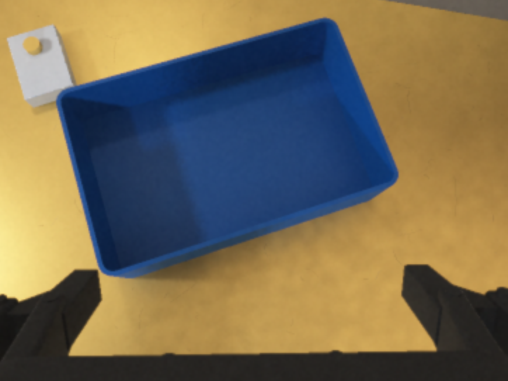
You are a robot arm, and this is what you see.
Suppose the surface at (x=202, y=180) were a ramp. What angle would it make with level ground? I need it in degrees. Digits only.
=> 0
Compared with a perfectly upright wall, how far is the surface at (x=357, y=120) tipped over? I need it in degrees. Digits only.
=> 0
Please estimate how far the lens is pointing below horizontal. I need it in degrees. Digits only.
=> 76
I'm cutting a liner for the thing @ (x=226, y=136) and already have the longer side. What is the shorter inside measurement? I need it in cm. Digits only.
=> 17.3
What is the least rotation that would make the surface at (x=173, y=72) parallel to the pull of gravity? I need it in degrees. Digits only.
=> 0
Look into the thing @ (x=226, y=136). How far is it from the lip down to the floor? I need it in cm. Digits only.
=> 6.0
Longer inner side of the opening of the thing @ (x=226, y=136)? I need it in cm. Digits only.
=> 27.3
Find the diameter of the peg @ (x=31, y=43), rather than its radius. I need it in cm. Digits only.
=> 1.7
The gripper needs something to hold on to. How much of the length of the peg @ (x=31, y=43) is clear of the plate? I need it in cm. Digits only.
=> 0.8
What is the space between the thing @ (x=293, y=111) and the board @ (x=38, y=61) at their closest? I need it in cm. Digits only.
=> 3.0
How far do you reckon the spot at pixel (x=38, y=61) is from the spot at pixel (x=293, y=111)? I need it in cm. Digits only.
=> 27.7
